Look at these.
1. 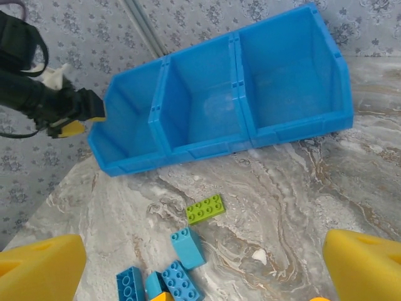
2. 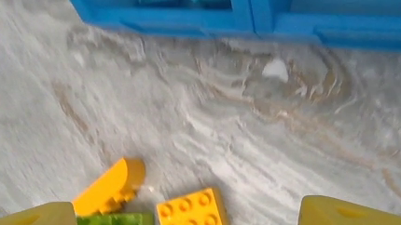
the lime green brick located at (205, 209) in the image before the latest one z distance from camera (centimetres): 40.0
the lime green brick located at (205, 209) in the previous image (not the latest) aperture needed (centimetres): 3.2
